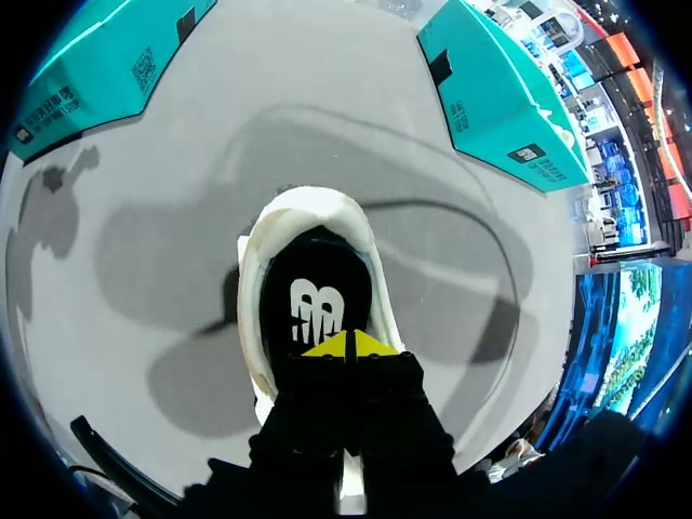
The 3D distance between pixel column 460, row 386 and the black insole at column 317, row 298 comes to 27.2 cm.
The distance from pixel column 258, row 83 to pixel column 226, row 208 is 14.6 cm.
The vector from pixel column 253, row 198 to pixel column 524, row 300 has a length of 44.5 cm.
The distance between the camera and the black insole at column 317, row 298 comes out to 11.1 cm.
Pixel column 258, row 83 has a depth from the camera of 18.8 cm.
